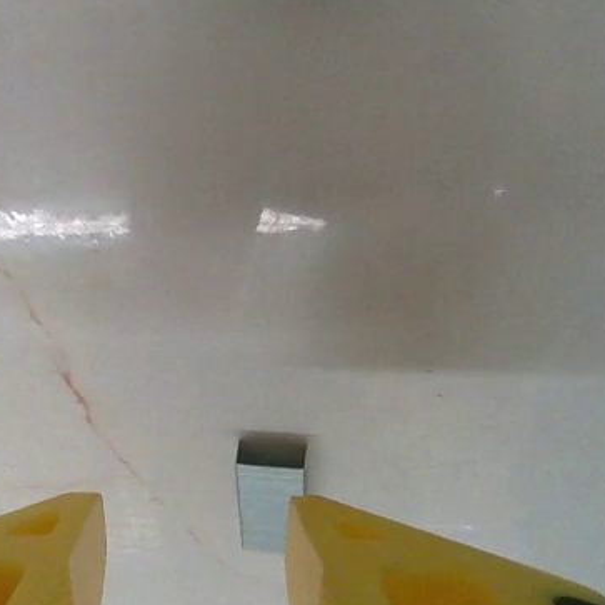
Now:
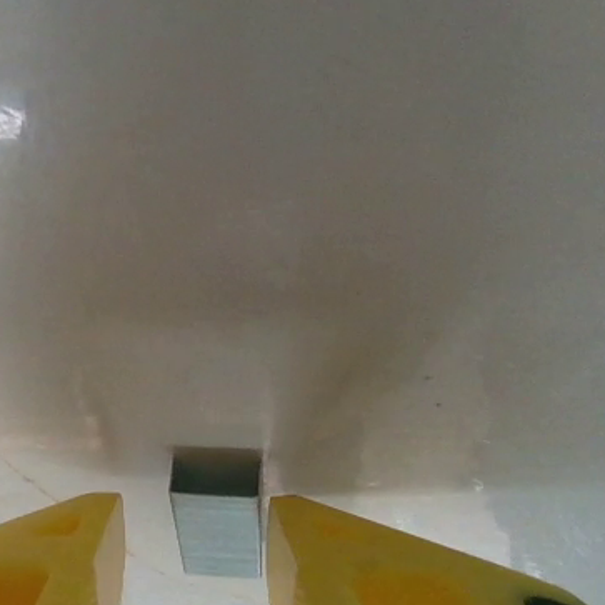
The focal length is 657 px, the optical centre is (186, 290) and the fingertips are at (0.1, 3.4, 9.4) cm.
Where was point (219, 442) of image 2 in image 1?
[279, 428]
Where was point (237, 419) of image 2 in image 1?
[291, 407]
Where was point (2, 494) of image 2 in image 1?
[97, 473]
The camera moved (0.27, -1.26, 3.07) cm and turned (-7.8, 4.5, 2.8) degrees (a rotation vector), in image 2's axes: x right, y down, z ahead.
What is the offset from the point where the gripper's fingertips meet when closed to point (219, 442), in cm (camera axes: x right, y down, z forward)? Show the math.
Match in image 1: (279, 428)
Lens distortion: small
Without the rotation = (279, 428) rotated by (7.8, -4.5, -2.8) degrees = (230, 333)
Parallax in y = 333 - 442 = -109 px
Pixels from centre = 333 - 290 = 43 px
Depth = (focal length · move down - pixels from centre · move ahead) / parallax = (657 · (-1.26) - 43 · 3.07) / (-109) = (-827.82 - 132.01) / (-109) = -959.83 / (-109) = 8.8 cm
Right of the camera = (x - centre x) · depth / focal length = (219 - 186) · 8.8 / 657 = 0.4 cm
Down from the camera = (y - centre y) · depth / focal length = (442 - 290) · 8.8 / 657 = 2.0 cm
From the fingertips = (right, down, depth) - fingertips = (0.4, 2.0, 8.8) - (0.1, 3.4, 9.4) = (0.3, -1.4, -0.6) cm
Between the fingers? maybe
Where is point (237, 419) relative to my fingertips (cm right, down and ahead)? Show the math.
Match in image 1: (291, 407)
Lens distortion: small
Without the rotation = (291, 407) rotated by (7.8, -4.5, -2.8) degrees = (241, 312)
Parallax in y = 312 - 419 = -107 px
Pixels from centre = 312 - 290 = 22 px
Depth = (focal length · move down - pixels from centre · move ahead) / parallax = (657 · (-1.26) - 22 · 3.07) / (-107) = (-827.82 - 67.54) / (-107) = -895.36 / (-107) = 8.4 cm
Right of the camera = (x - centre x) · depth / focal length = (237 - 186) · 8.4 / 657 = 0.7 cm
Down from the camera = (y - centre y) · depth / focal length = (419 - 290) · 8.4 / 657 = 1.6 cm
From the fingertips = (right, down, depth) - fingertips = (0.7, 1.6, 8.4) - (0.1, 3.4, 9.4) = (0.6, -1.8, -1.0) cm
Between the fingers? no
